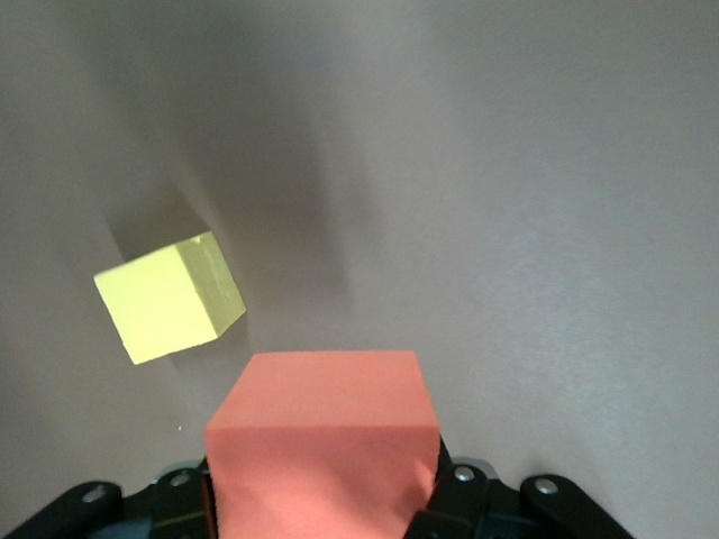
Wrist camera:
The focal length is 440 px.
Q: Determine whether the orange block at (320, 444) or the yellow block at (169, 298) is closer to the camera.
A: orange block
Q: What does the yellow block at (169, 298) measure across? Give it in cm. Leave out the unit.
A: 8.0
